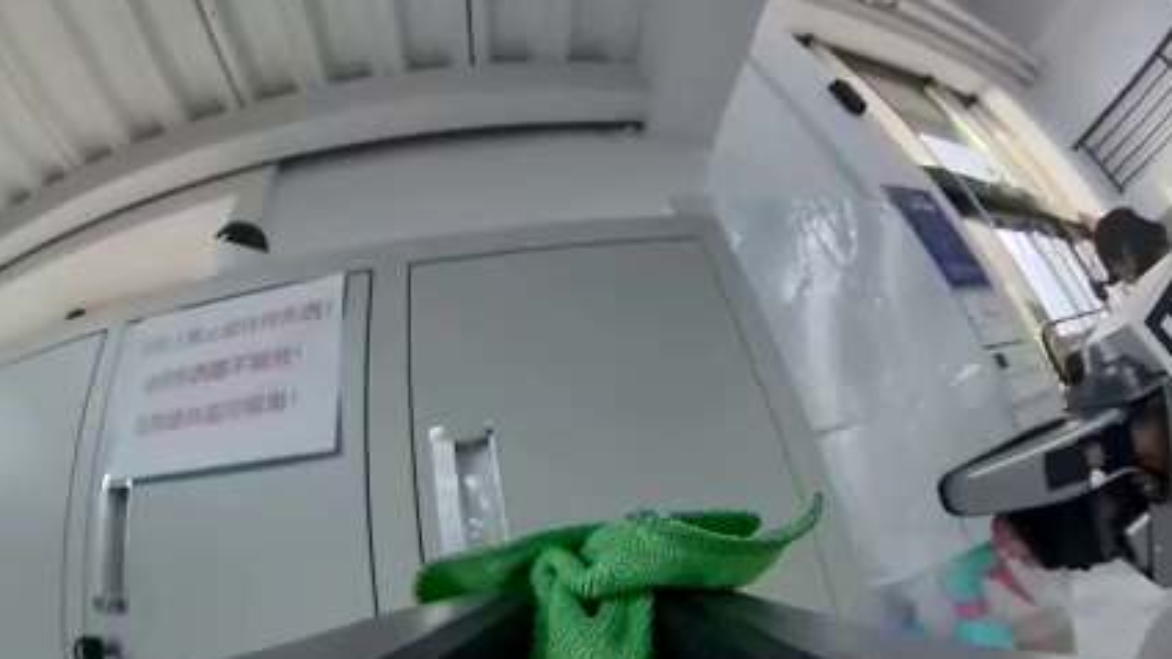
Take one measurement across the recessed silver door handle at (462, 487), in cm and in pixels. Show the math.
Actual size ≈ 4.3 cm
Edge pixels: (434, 491), (500, 482)
Size in the image = sqrt((500 - 434)^2 + (491 - 482)^2) = 67 px
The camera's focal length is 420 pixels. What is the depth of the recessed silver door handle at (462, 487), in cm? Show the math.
Depth = focal length * actual size / size in the image = 420 * 4.3 / 67 = 27.0 cm
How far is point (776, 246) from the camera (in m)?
0.49
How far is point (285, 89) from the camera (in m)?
0.95
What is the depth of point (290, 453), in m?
0.25
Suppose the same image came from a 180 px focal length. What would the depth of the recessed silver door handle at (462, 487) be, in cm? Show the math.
Depth = focal length * actual size / size in the image = 180 * 4.3 / 67 = 11.6 cm
